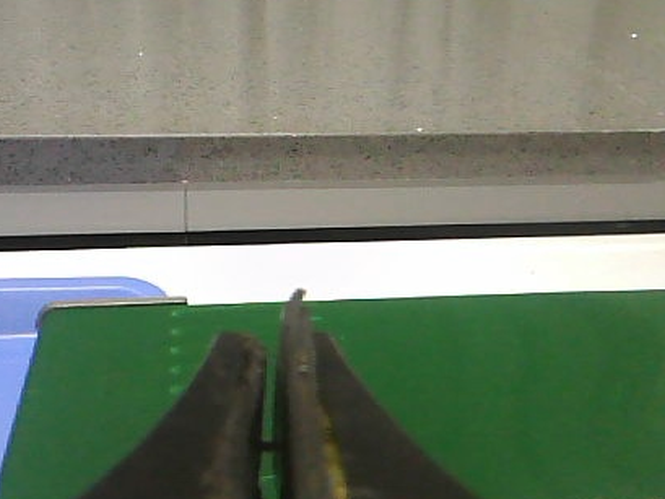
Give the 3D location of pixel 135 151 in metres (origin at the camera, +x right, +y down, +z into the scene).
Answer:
(-0.143, -0.071, 0.569)

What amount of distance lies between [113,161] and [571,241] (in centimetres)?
36.5

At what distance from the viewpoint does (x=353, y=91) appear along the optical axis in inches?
26.44

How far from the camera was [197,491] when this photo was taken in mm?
74

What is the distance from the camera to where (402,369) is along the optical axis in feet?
1.321

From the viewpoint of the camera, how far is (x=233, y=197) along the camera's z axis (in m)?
0.604

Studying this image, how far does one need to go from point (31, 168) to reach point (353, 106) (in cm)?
25.4

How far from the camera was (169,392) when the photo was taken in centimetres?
37.9

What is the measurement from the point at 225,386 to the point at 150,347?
32.0cm

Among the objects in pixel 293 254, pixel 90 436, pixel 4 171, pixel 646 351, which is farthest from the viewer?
pixel 293 254

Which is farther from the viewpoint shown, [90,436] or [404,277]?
[404,277]

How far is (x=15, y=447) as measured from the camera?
0.346 metres

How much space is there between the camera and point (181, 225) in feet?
2.013

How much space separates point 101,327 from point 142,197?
0.198m

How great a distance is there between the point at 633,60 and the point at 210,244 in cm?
44.4

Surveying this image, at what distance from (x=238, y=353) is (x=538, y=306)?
0.369 m

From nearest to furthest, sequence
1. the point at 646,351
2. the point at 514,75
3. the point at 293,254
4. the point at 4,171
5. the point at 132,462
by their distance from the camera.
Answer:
1. the point at 132,462
2. the point at 646,351
3. the point at 4,171
4. the point at 293,254
5. the point at 514,75

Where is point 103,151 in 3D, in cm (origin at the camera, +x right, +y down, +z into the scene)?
(-16.6, -7.0, 56.5)

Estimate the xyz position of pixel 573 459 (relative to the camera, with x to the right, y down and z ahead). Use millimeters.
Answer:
(103, 89, 359)

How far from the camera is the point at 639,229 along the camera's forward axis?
675 millimetres

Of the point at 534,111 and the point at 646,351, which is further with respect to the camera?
the point at 534,111

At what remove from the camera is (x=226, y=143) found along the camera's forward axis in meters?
0.576

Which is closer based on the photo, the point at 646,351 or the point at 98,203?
the point at 646,351
